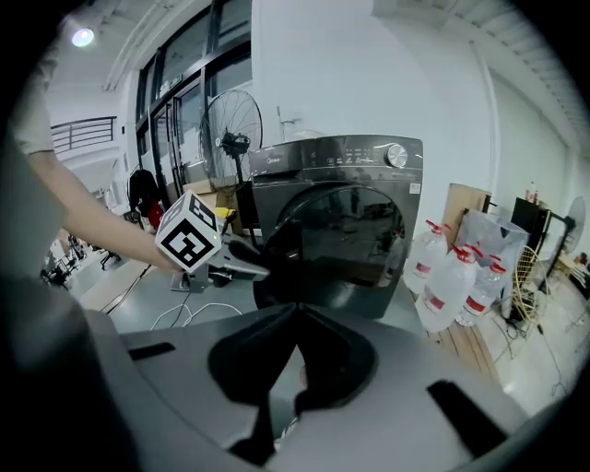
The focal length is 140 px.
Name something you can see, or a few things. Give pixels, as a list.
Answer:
- door (341, 250)

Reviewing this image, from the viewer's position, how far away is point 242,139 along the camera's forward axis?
938mm

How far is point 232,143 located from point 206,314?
125.7 centimetres

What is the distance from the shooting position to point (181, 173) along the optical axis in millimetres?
1837

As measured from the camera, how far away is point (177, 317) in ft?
2.35

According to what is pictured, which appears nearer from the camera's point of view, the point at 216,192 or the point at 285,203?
the point at 285,203

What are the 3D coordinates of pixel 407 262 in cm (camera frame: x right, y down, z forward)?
(91.8, 21.8, 96.9)

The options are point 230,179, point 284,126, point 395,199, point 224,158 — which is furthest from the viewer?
point 224,158

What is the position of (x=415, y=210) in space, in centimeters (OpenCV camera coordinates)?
(39.9, -8.6, 38.5)

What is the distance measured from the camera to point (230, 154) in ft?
3.14

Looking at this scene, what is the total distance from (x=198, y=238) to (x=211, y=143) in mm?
2146

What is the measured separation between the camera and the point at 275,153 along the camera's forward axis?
42.8 cm

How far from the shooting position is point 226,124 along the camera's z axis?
134.7 centimetres

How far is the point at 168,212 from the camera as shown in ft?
0.50

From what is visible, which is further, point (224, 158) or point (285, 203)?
point (224, 158)

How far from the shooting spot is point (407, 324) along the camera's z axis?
0.60 metres

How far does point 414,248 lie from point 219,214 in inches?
59.02

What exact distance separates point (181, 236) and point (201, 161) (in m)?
2.29
